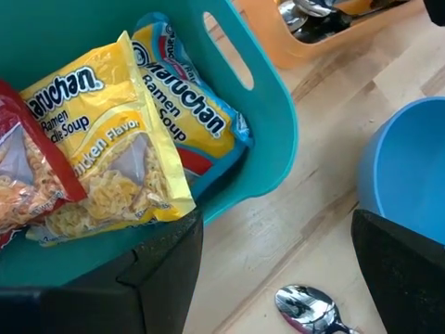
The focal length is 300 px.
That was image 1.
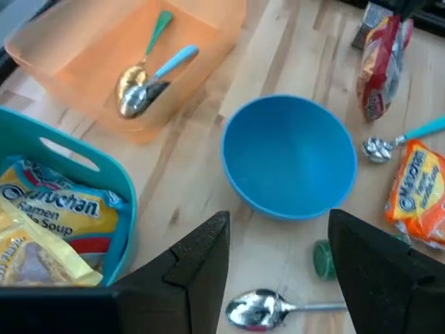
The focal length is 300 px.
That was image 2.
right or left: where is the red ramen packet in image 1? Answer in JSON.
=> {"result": "left"}
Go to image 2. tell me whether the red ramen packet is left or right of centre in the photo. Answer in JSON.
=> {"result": "right"}
